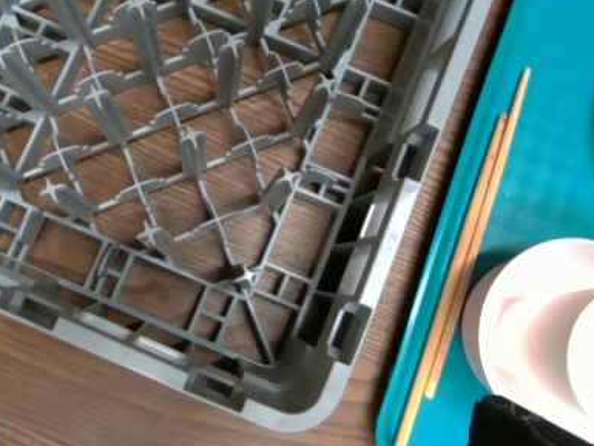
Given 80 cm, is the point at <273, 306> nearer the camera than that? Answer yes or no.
yes
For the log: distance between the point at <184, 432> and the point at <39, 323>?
around 14.2 cm
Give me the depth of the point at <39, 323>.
around 21.6 cm
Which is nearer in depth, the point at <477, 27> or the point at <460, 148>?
the point at <477, 27>
